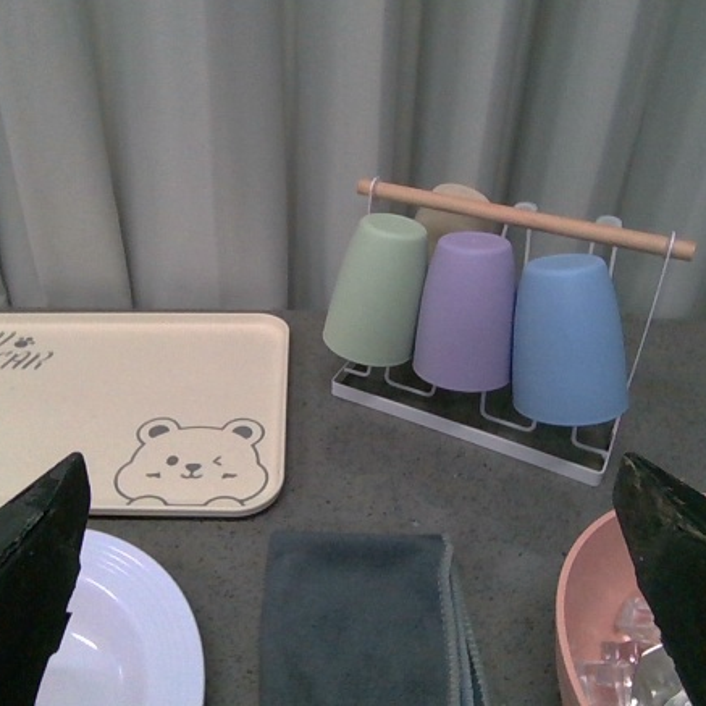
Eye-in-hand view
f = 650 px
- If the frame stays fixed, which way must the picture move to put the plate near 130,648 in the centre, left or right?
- right
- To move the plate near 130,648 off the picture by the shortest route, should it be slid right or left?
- left
